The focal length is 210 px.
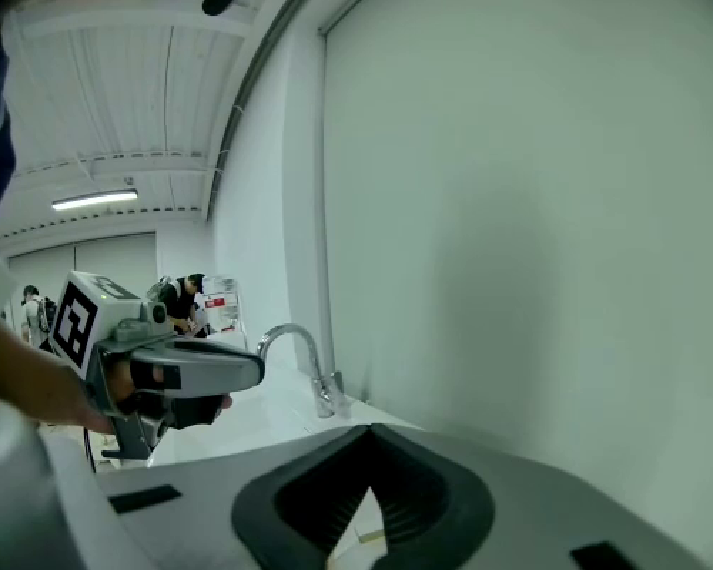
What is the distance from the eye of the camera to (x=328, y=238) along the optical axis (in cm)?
80.0

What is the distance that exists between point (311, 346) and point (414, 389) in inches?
11.82

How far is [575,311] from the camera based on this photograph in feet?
0.86

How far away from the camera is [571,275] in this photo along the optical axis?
0.27 meters

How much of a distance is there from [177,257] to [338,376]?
14.501 feet

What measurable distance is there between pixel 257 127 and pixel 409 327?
1352 mm

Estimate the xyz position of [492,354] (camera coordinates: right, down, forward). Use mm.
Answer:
(278, 137, 376)

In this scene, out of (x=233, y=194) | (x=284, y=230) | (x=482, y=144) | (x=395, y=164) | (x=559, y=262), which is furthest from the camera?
(x=233, y=194)

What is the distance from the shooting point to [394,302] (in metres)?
0.58

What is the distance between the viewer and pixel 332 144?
2.490 feet

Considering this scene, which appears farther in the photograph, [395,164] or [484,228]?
[395,164]

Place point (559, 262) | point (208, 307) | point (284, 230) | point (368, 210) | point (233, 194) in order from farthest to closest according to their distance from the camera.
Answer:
point (233, 194)
point (208, 307)
point (284, 230)
point (368, 210)
point (559, 262)

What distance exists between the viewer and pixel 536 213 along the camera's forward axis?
1.013 ft

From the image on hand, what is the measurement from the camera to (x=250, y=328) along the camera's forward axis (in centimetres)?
137.4

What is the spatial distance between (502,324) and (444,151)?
0.40 meters

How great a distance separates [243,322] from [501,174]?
1.75 meters

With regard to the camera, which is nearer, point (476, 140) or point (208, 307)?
point (476, 140)

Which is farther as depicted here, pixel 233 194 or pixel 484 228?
pixel 233 194

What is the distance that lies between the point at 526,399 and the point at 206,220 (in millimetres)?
4872

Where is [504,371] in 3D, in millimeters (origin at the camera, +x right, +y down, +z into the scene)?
(297, 169, 355)

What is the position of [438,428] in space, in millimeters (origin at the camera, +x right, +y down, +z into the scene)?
(213, 375, 469)

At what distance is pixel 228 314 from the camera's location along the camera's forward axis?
1.52 metres

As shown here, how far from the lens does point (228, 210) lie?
6.017 feet
